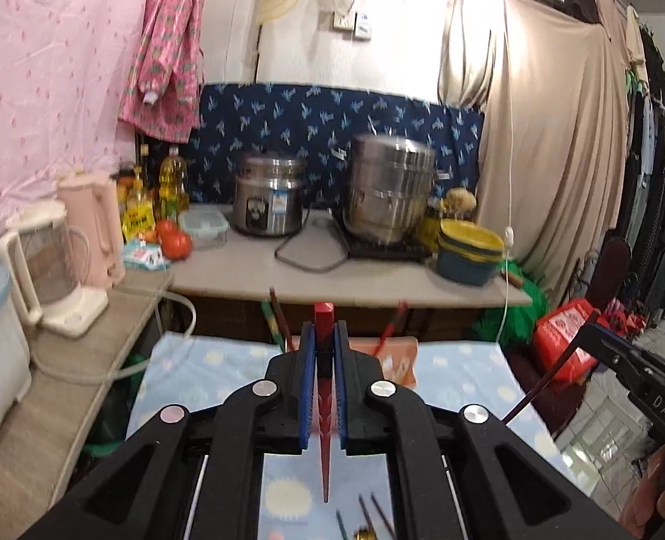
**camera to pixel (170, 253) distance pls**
73.7 cm

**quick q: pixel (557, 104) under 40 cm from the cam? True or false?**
false

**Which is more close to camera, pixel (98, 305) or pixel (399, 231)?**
pixel (98, 305)

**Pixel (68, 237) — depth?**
41.2 cm

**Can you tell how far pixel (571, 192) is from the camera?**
100.9 cm

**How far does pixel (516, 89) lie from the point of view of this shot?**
87.9 cm

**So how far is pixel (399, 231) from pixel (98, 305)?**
83.5 cm

